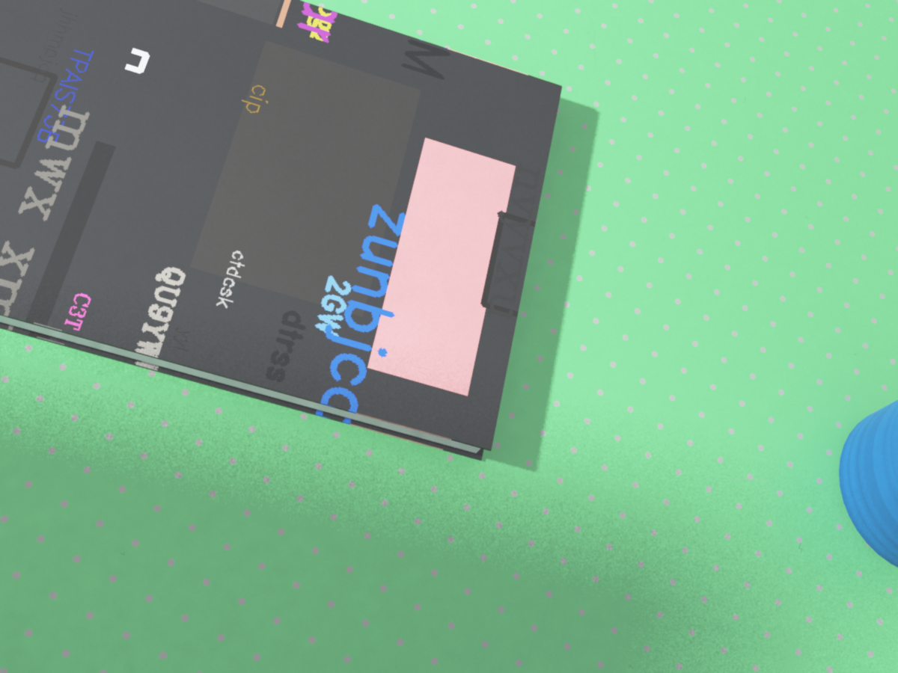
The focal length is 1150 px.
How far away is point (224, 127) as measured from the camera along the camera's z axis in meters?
0.339

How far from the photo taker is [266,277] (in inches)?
12.79

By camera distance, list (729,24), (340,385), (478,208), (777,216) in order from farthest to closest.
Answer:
(729,24) > (777,216) > (478,208) > (340,385)

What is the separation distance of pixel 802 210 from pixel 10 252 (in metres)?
0.254

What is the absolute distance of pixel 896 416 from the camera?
33.8 cm

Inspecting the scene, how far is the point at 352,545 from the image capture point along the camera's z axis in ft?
1.030

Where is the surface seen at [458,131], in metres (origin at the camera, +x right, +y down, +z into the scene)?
(0.003, -0.064, 0.359)

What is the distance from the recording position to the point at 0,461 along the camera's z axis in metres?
0.300

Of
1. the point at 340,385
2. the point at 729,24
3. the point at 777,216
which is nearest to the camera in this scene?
the point at 340,385

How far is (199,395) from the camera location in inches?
12.57

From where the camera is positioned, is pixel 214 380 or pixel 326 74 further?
pixel 326 74

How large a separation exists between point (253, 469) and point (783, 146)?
218 millimetres

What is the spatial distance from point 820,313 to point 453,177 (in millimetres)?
131

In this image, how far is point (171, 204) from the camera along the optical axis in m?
0.326

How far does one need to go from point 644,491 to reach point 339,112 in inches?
5.78

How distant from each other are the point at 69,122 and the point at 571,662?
207mm

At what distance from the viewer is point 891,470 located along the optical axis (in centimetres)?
33.2

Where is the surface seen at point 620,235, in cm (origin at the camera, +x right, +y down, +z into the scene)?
(5.6, -3.3, 37.2)

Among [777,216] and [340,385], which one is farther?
[777,216]

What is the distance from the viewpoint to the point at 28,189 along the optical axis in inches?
12.50

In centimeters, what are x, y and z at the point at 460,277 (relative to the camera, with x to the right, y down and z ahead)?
(0.3, -1.8, 34.0)

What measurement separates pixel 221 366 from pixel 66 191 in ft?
0.218

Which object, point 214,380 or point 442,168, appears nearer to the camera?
point 214,380
